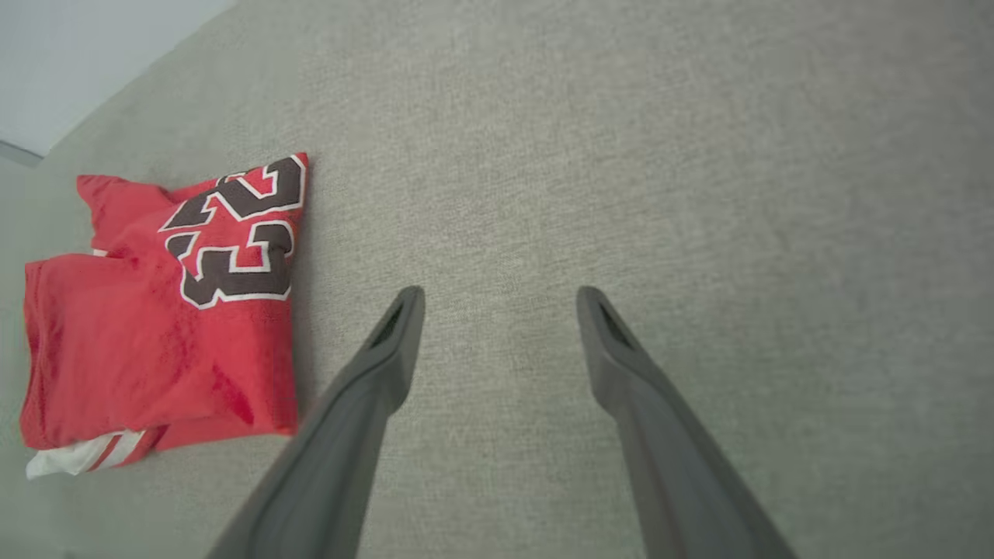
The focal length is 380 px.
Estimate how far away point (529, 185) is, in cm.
16.5
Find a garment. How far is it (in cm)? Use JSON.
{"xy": [172, 310], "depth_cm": 19.4}
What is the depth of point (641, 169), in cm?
15.1
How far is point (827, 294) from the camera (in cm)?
12.3
